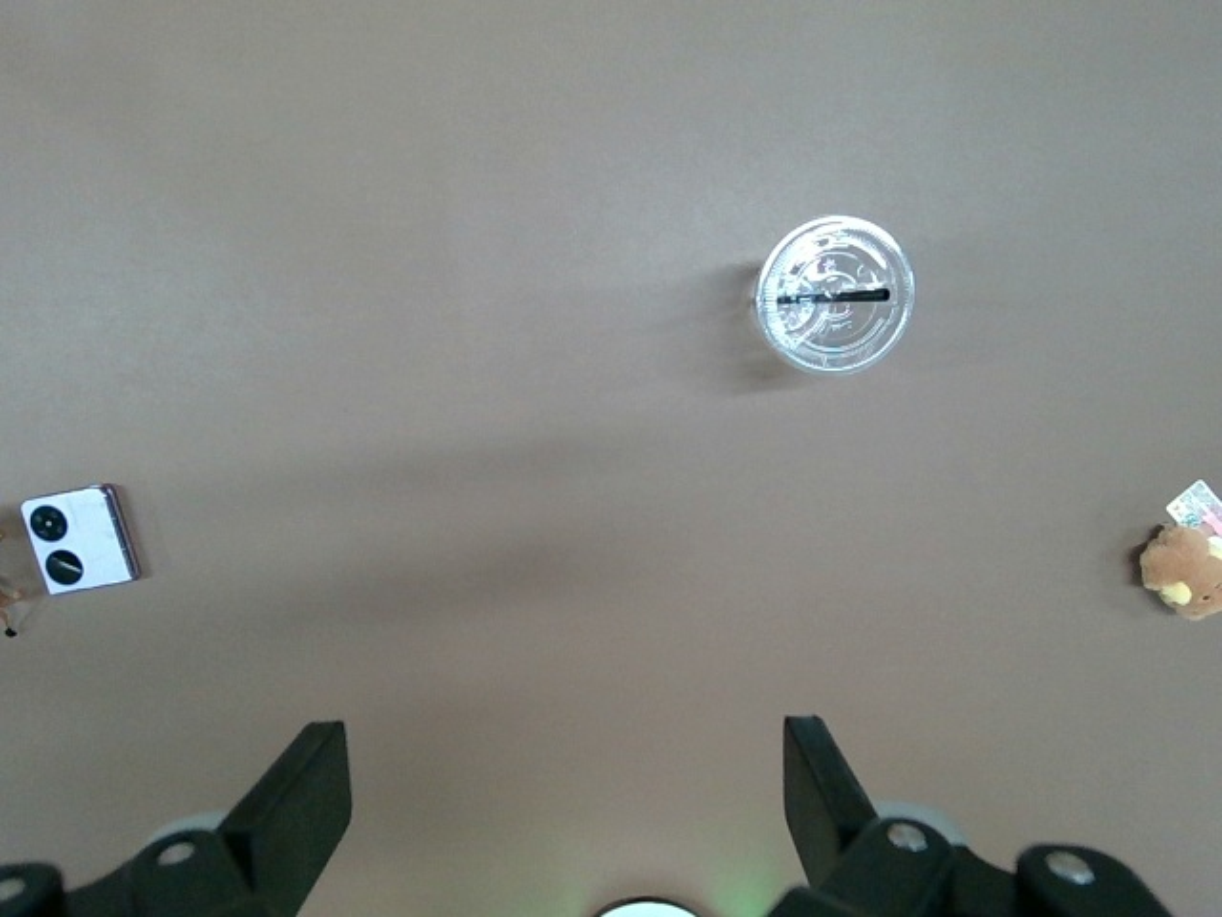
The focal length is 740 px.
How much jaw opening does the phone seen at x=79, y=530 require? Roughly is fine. ~80 millimeters.
